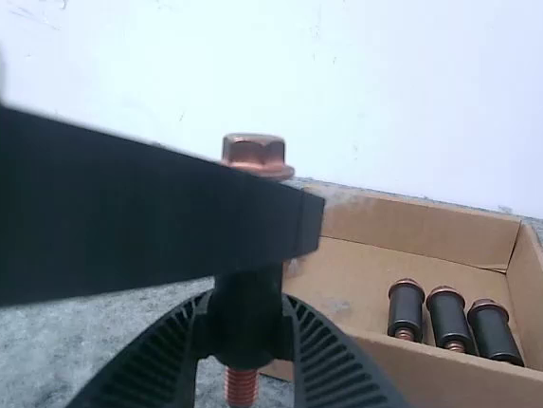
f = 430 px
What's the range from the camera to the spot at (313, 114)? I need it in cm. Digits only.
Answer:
45.2
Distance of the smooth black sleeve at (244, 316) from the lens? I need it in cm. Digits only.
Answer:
11.3
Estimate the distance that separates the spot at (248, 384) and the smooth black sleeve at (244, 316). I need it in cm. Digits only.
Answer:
2.7
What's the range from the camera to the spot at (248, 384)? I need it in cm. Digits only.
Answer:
12.7
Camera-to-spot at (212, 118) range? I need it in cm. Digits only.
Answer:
49.7
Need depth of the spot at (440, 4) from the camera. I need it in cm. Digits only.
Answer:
37.5
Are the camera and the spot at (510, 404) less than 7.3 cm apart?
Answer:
No
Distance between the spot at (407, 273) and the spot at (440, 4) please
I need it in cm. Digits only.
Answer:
23.9
